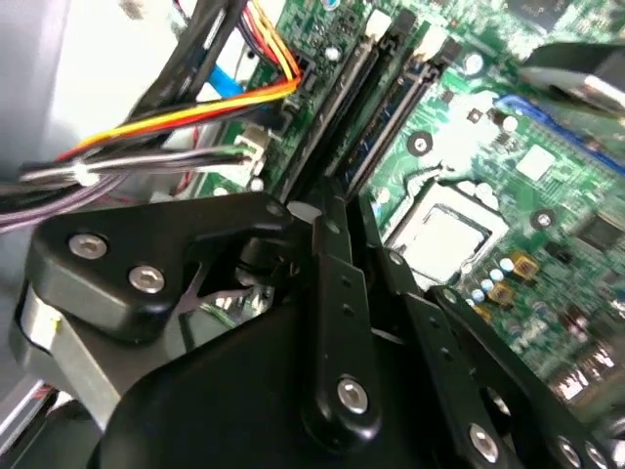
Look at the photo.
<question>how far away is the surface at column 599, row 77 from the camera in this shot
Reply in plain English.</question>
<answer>Seen from the camera, the surface at column 599, row 77 lies at a depth of 4 in.</answer>
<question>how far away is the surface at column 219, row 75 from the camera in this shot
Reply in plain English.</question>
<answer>The distance from the camera to the surface at column 219, row 75 is 5 in.</answer>
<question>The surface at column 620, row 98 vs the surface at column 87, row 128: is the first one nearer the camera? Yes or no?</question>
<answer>yes</answer>
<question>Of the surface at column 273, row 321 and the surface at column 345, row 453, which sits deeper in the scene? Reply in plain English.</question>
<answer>Of the pair the surface at column 273, row 321 and the surface at column 345, row 453, the one farther out is the surface at column 273, row 321.</answer>
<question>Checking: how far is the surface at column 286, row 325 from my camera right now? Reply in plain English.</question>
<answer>The z-distance from the camera to the surface at column 286, row 325 is 3 in.</answer>
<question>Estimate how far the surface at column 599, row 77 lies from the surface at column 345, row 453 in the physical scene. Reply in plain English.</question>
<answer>A string stretched from the surface at column 345, row 453 to the surface at column 599, row 77 would measure 4 in.</answer>
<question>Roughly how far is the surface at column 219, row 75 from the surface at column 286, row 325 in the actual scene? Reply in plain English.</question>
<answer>Measured in 3D, the distance from the surface at column 219, row 75 to the surface at column 286, row 325 is 4 in.</answer>
